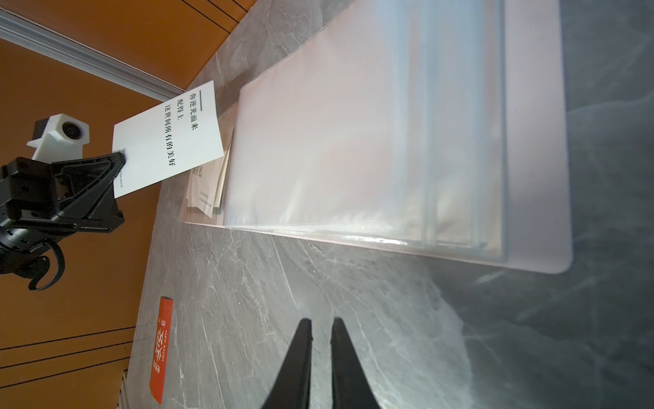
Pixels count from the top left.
Need to know if point <77, 205> is further from the camera than point <84, 267>.
Options: Yes | No
No

How far does the camera sit from point <227, 368>?
Options: 47.1 cm | 23.3 cm | 95.4 cm
23.3 cm

Need the closer of point <554, 49> and point <176, 379> to the camera.
Options: point <176, 379> | point <554, 49>
point <554, 49>

how far away is point <111, 295> from the camera in this shot
Options: 471.9 cm | 58.7 cm | 235.6 cm | 117.6 cm
58.7 cm

Find the distance between point <205, 218> and the camera.
Options: 17.2 cm | 28.8 cm
28.8 cm

Point <554, 49> to point <77, 205>, how far?
Options: 58.7 cm | 40.1 cm
40.1 cm

